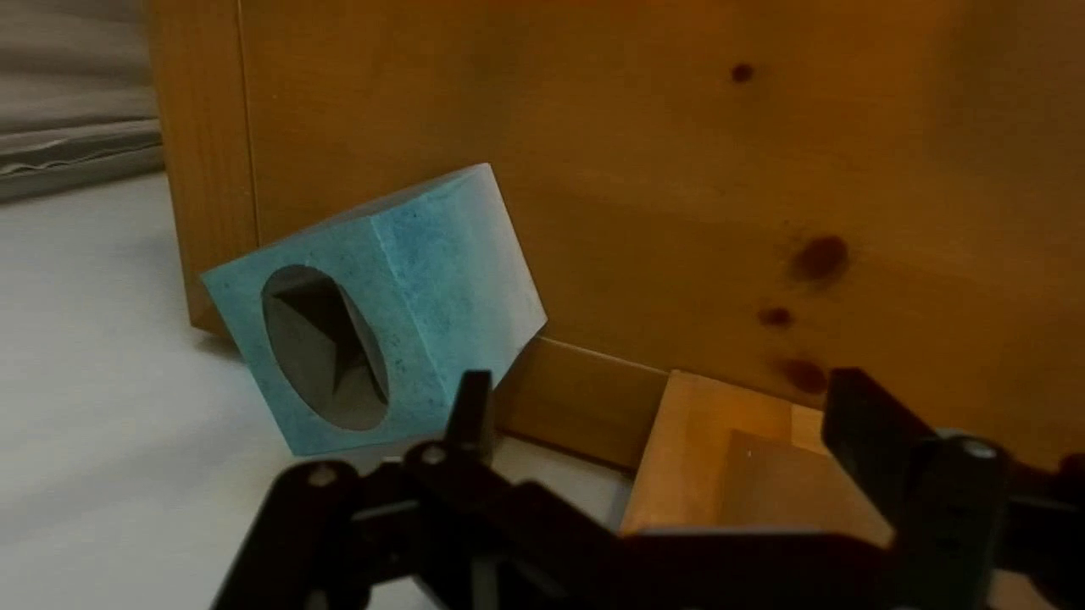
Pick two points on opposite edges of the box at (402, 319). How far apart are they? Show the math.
Physical size ≈ 16.5 cm
Edge pixels: (256, 383), (527, 266)
Size in pixels = √((527 − 256)² + (383 − 266)²) = 295 px
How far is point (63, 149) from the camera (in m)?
0.774
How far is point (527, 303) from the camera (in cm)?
38.3
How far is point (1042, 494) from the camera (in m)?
0.111
